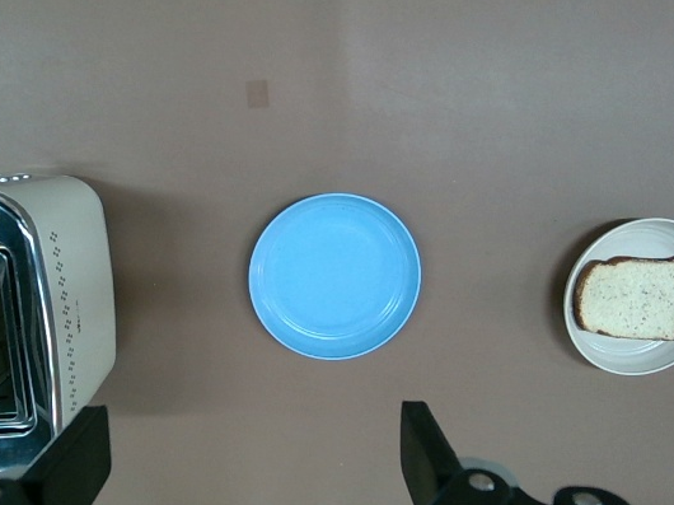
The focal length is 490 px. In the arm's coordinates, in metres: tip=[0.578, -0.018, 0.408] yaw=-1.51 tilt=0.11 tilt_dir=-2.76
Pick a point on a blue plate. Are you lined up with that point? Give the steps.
Blue plate: pixel (335, 267)
Spot straight below the gripper: (268, 214)
Offset right in the image ~ 0.076 m
Offset up in the image ~ -0.065 m
Image right, in the arm's axes = (cos(yaw), sin(yaw)) = (cos(-1.51), sin(-1.51)) = (0.061, -0.998)
Image up, in the arm's axes = (-sin(yaw), cos(yaw)) = (0.998, 0.061)
Move = offset right * image right + offset up * image up = 0.076 * (0.061, -0.998) + (-0.065) * (0.998, 0.061) = (-0.060, -0.080) m
Goal = tip + move = (0.578, -0.018) + (-0.060, -0.080) = (0.518, -0.098) m
Distance to move = sqrt((-0.060)**2 + (-0.080)**2) = 0.100 m
Lined up (within 0.02 m)? 0.100 >= 0.02, so no
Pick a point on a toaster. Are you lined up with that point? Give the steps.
Toaster: pixel (10, 248)
Spot straight below the gripper: (268, 214)
Offset right in the image ~ -0.201 m
Offset up in the image ~ 0.008 m (measured in the arm's xy plane; from this camera angle, the point appears below the landing spot)
Image right, in the arm's axes = (cos(yaw), sin(yaw)) = (cos(-1.51), sin(-1.51)) = (0.061, -0.998)
Image up, in the arm's axes = (-sin(yaw), cos(yaw)) = (0.998, 0.061)
Move = offset right * image right + offset up * image up = -0.201 * (0.061, -0.998) + 0.008 * (0.998, 0.061) = (-0.004, 0.201) m
Goal = tip + move = (0.578, -0.018) + (-0.004, 0.201) = (0.574, 0.183) m
Distance to move = sqrt((-0.004)**2 + 0.201**2) = 0.201 m
Lined up (within 0.02 m)? 0.201 >= 0.02, so no
